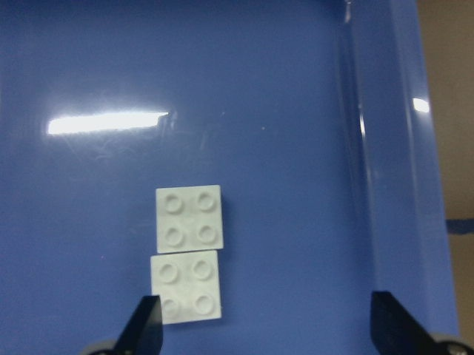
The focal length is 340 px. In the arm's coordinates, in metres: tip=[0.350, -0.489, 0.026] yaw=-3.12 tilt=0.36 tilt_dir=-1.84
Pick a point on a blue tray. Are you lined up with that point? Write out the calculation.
Blue tray: pixel (384, 148)
Going straight down, the gripper lands at: (256, 295)
Gap right in the picture ≈ 0.072 m
Gap up in the picture ≈ 0.077 m
Picture right, in the arm's axes = (cos(yaw), sin(yaw)) = (cos(-3.12), sin(-3.12)) = (-1.000, -0.022)
Picture up, in the arm's axes = (-sin(yaw), cos(yaw)) = (0.022, -1.000)
Move = gap right × picture right + gap up × picture up = 0.072 × (-1.000, -0.022) + 0.077 × (0.022, -1.000) = (-0.070, -0.079) m
Target = tip + move = (0.350, -0.489) + (-0.070, -0.079) = (0.280, -0.568) m
Distance to move = √((-0.070)² + (-0.079)²) = 0.106 m
Lined up (within 0.02 m)? 0.106 ≥ 0.02, so no
